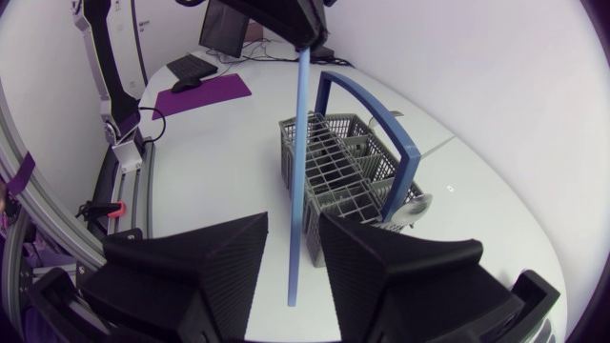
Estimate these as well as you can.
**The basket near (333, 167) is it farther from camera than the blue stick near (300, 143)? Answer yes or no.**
yes

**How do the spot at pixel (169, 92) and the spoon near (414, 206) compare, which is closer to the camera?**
spoon near (414, 206)

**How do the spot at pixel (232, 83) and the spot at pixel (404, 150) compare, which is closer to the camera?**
spot at pixel (404, 150)

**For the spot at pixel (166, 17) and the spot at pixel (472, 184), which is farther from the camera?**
spot at pixel (166, 17)

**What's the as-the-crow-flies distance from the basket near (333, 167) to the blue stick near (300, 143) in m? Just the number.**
0.197

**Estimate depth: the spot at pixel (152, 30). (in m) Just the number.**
1.788

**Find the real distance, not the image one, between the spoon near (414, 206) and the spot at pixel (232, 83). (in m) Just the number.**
0.778

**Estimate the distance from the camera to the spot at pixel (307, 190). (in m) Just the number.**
0.255

